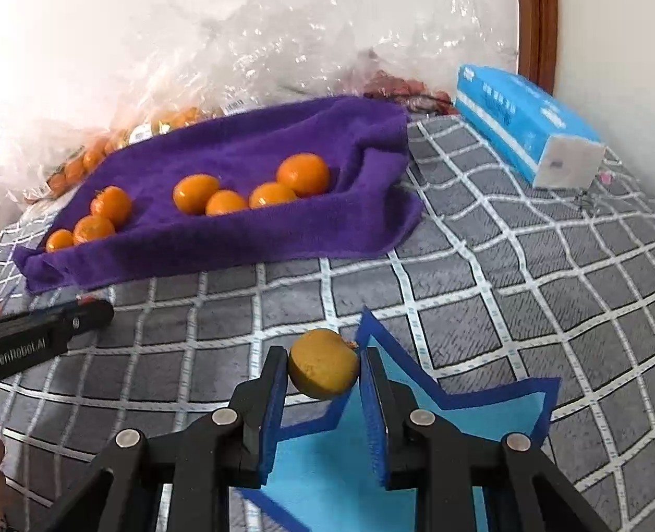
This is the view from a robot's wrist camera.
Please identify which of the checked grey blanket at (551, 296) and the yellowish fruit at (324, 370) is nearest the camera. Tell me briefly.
The yellowish fruit is the nearer one.

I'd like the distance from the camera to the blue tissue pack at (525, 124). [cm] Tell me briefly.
Somewhere near 20.9cm.

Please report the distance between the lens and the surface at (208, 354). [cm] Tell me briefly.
Close to 16.8cm.

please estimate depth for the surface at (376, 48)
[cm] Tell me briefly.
It's about 38.4cm away.

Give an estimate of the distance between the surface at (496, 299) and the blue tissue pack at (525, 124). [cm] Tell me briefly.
It's about 15.9cm.

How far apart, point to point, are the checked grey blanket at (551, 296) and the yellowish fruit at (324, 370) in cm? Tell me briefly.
approx 14.2cm

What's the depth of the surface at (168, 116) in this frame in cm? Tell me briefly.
That's 38.9cm.

